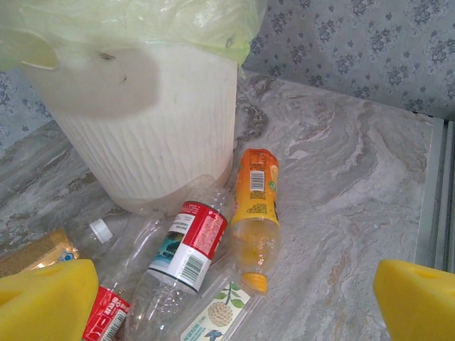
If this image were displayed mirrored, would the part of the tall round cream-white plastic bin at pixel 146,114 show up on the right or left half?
right
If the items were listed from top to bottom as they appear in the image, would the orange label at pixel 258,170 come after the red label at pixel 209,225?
no
